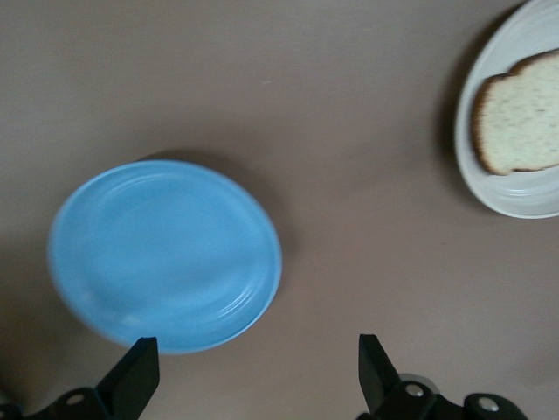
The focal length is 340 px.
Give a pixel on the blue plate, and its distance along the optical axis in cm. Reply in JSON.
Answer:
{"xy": [166, 254], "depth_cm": 31.7}

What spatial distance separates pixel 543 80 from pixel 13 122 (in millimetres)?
437

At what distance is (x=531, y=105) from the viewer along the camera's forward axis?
0.947 ft

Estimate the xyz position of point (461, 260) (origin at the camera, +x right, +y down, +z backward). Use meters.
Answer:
(0.194, 0.050, -0.363)

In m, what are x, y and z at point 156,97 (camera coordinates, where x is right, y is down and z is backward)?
(-0.102, -0.094, -0.273)

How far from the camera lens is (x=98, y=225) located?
298 mm

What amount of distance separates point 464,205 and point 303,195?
164 millimetres

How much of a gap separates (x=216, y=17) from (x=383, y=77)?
0.143 m

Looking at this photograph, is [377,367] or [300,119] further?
[300,119]

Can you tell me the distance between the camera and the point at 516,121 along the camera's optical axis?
293mm

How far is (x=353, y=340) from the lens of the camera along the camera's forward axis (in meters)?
0.392

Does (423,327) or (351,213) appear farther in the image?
(423,327)

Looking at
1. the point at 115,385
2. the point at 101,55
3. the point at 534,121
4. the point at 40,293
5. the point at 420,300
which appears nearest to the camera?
the point at 115,385

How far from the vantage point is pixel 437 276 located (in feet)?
1.208

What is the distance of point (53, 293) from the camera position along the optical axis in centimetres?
33.2

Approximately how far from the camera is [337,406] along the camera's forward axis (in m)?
0.432

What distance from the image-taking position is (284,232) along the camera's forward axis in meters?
0.330

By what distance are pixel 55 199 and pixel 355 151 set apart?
0.271 metres
